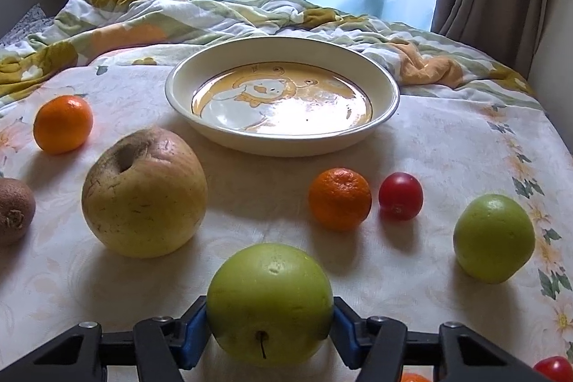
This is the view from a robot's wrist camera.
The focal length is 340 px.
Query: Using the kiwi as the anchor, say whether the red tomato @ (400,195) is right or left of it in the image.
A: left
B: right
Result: B
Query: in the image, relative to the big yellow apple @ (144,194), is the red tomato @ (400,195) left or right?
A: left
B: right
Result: B
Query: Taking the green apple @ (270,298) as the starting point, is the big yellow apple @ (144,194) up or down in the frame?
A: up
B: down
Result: A
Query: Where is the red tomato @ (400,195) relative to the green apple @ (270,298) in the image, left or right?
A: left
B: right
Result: B
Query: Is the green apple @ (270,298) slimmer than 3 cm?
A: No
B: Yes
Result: A
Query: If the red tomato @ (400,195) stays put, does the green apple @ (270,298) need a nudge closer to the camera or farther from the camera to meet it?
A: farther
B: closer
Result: A
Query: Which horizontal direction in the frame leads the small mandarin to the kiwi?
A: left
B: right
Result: A
